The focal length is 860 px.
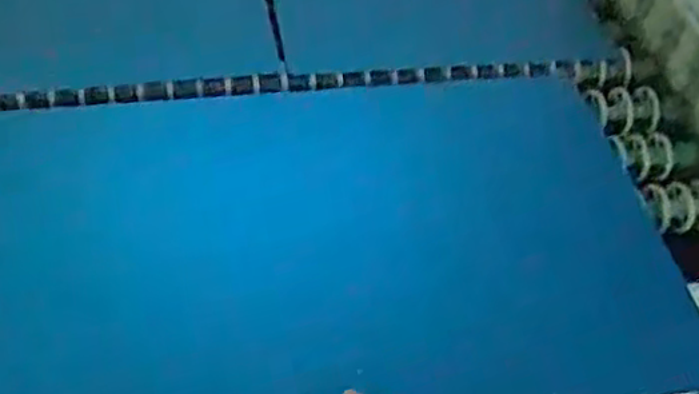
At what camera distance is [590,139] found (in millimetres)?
737

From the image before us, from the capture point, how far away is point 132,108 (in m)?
0.717

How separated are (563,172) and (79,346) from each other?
401 mm

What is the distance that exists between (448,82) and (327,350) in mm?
270

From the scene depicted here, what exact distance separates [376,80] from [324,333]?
0.235 m

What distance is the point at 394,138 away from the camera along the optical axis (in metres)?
0.741

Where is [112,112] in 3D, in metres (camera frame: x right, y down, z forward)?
(-0.199, -0.071, 0.711)

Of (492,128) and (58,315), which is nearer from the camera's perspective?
(58,315)

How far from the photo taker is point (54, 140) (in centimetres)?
68.2

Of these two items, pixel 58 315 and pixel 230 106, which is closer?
pixel 58 315

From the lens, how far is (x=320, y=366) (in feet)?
2.190

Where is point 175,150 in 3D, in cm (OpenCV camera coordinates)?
(-14.6, -3.9, 71.3)

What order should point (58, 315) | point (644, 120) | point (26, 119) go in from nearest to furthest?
point (58, 315) → point (26, 119) → point (644, 120)

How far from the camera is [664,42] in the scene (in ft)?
2.696

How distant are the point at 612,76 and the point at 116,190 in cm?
45.8

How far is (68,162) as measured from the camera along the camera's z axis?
0.679 m

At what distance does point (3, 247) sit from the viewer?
24.29 inches

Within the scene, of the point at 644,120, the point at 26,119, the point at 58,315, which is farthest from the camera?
the point at 644,120

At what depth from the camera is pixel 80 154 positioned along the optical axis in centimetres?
68.5

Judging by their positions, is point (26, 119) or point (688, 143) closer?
point (26, 119)

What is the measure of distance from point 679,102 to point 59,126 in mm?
542

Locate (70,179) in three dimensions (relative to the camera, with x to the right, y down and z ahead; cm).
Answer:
(-22.2, -1.4, 67.2)

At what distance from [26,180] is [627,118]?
512mm
